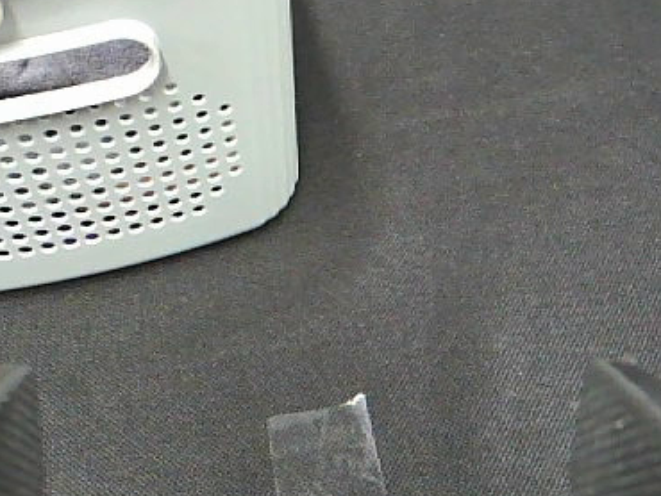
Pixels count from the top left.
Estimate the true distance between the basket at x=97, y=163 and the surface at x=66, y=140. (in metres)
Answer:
about 0.019 metres
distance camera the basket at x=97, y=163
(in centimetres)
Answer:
about 37.6 centimetres
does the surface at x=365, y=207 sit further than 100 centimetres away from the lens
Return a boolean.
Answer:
false
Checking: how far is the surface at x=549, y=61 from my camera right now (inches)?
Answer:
about 20.9 inches
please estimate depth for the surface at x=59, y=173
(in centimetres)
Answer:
about 37.4 centimetres
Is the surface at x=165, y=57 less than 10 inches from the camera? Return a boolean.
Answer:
false
